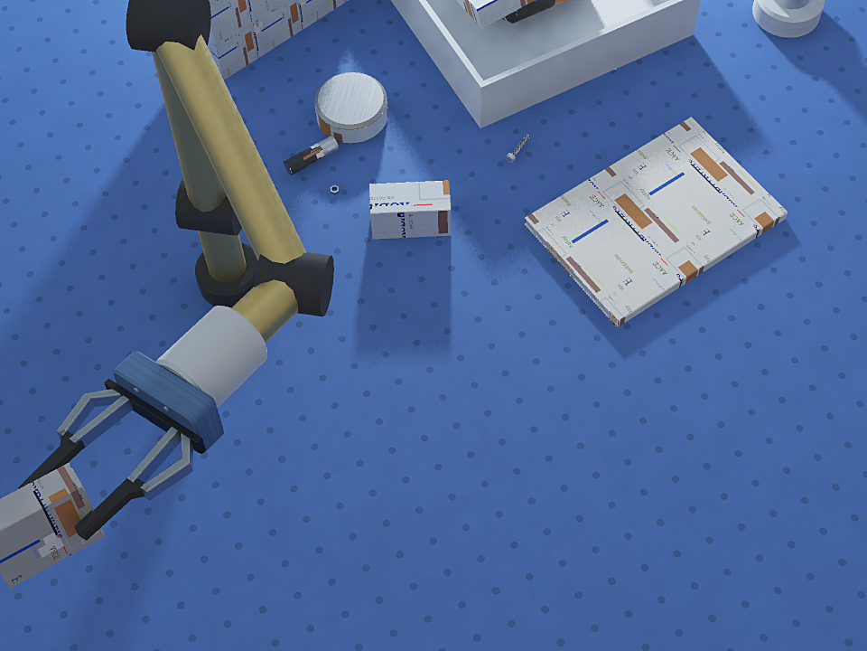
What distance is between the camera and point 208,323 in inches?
47.79

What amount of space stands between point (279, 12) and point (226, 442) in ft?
1.802

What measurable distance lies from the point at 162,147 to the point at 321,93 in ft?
0.654

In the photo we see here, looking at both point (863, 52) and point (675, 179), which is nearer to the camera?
point (675, 179)

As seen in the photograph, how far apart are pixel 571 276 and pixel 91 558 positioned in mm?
593

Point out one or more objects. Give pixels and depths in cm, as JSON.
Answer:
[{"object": "box", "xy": [410, 210], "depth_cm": 159.6}, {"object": "book", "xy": [654, 221], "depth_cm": 162.9}]

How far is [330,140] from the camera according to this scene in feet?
5.537

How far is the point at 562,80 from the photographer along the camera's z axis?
172.2cm

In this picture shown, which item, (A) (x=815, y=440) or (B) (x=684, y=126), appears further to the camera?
(B) (x=684, y=126)

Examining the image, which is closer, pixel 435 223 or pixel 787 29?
pixel 435 223

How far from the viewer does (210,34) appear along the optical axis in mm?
1695

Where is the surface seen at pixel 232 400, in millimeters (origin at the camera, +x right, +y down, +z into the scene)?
(-213, 79, 1539)

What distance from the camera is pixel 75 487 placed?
1108 millimetres

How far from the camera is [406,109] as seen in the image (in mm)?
1732

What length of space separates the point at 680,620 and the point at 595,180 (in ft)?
1.704

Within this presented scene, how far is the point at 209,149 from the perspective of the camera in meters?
1.256

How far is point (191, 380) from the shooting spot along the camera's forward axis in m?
1.183

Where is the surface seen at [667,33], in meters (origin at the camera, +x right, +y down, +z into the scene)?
(0.283, -0.353, 1.752)
